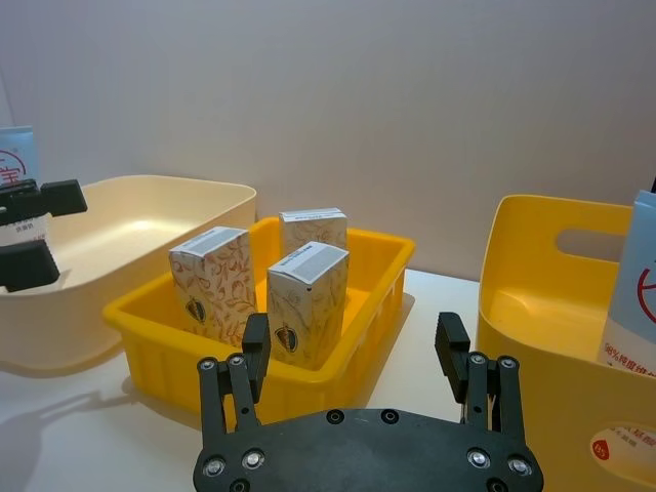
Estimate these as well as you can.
Has the surface at [446, 202] got more than 1 m of space between it and the camera? Write 1 for yes and 0 for no.
0
For my depth test, please say which of the surface at [328, 32] and the surface at [409, 458] is the farther object.
the surface at [328, 32]
From where this photo was taken, how far away is the surface at [141, 151]? Report lengths in m.
0.633 m
distance from the surface at [409, 458] to the surface at [156, 417]? Report lengths in m.
0.241 m
What's the camera's distance to the surface at [374, 68]? Report lengths in m.
0.453 m
